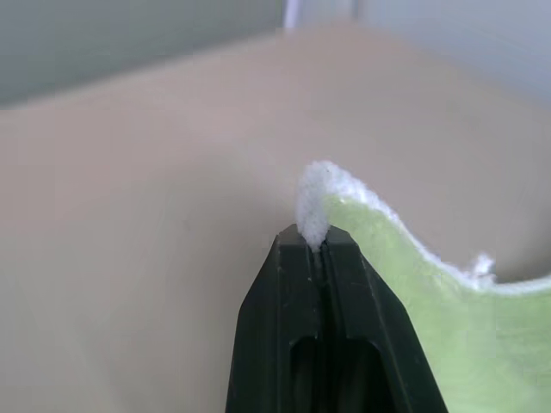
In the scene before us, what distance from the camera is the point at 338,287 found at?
0.213 ft

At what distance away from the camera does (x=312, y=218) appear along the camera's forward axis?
0.09m

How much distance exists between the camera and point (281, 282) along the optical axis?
0.217 feet

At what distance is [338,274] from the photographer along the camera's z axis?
0.223 ft

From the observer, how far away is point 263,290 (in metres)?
0.07

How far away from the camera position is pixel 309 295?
63mm

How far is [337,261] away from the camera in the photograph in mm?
71

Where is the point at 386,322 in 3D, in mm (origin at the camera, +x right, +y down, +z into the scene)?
(20, 21, 61)

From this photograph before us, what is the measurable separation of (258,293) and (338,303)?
0.050ft

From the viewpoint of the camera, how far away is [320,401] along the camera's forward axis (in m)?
0.06

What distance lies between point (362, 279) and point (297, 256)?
0.55 inches

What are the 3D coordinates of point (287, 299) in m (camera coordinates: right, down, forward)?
(0.002, 0.017, 0.062)

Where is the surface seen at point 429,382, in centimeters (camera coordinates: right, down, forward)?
(2.5, 2.9, 5.5)

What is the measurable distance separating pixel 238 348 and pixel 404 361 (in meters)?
0.03

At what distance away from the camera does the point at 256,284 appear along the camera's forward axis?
0.225 ft
